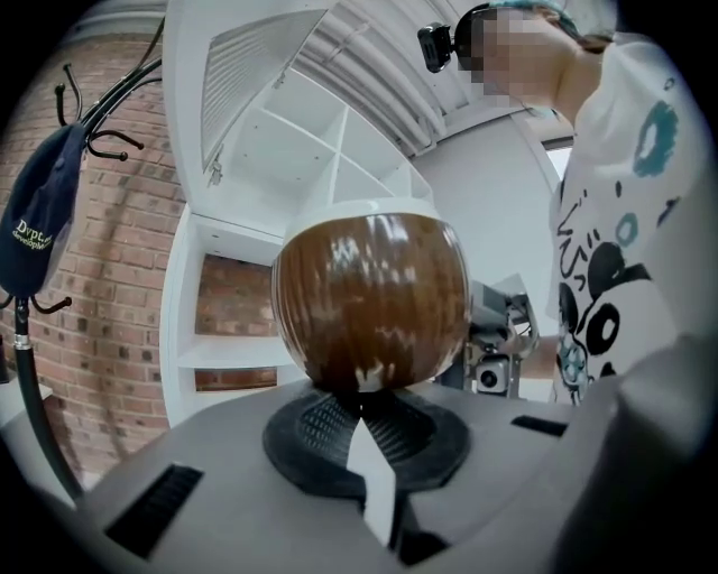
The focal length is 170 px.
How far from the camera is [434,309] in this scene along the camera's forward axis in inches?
2.81

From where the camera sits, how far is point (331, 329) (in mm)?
68

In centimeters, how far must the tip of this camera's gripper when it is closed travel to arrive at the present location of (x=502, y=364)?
12.8

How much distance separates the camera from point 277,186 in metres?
0.54

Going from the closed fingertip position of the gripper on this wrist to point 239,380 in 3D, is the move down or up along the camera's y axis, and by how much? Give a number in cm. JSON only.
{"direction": "down", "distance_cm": 27.3}

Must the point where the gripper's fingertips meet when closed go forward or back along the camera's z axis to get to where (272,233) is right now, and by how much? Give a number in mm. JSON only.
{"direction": "forward", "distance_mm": 199}

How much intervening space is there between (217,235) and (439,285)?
1.265 ft

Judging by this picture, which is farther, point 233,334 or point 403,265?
point 233,334

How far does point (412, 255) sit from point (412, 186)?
107.7cm

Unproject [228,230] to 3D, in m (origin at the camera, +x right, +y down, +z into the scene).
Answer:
(-0.236, -0.102, 0.252)

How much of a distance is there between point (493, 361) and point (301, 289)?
18.5 cm

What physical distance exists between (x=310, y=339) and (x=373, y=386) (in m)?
0.04

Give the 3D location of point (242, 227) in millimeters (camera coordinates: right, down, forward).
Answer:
(-217, -112, 270)

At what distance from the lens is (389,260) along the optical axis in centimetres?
6.9

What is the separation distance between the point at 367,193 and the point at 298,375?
666mm

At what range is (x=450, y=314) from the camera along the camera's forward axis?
0.07 metres

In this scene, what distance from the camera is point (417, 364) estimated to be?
0.08 meters

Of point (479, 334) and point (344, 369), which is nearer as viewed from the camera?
point (344, 369)

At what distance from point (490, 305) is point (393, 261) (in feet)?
0.35

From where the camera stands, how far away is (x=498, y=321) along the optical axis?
0.12 m

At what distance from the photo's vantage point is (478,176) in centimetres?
103.2

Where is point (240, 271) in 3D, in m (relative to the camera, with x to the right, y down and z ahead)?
(-0.404, -0.050, 0.506)

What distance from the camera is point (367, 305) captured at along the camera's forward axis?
0.226ft

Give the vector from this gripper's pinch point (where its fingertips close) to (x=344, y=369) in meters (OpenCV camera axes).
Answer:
(-0.015, -0.014, -0.034)

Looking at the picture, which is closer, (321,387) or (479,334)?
(321,387)

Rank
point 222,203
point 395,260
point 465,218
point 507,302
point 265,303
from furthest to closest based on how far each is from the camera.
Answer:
point 465,218
point 265,303
point 222,203
point 507,302
point 395,260

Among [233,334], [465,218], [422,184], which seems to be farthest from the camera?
[465,218]
